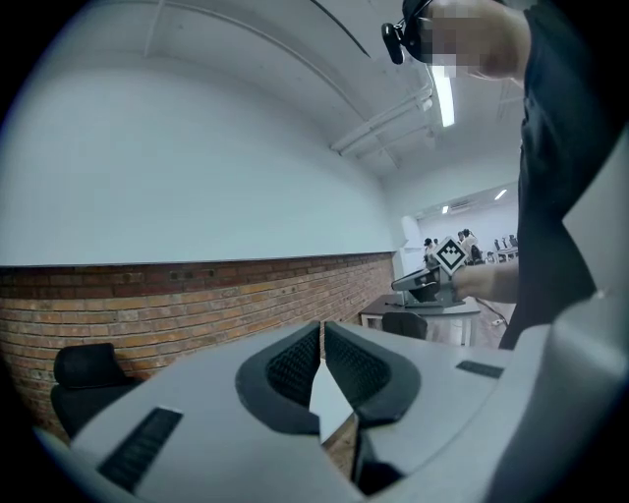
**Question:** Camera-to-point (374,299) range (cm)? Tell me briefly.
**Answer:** Point (374,299) appears at a camera distance of 197.2 cm.

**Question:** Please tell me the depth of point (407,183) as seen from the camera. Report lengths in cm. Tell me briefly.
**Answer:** The picture puts point (407,183) at a depth of 257.2 cm.

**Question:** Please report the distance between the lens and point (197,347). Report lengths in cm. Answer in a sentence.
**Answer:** The estimated depth of point (197,347) from the camera is 56.1 cm.

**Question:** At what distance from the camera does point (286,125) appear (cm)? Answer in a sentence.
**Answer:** From the viewpoint of this photo, point (286,125) is 115.3 cm away.

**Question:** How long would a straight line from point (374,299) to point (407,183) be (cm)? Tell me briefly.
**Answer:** The distance of point (374,299) from point (407,183) is about 237.5 cm.

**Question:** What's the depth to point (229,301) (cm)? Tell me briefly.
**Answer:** In camera coordinates, point (229,301) has a depth of 74.7 cm.

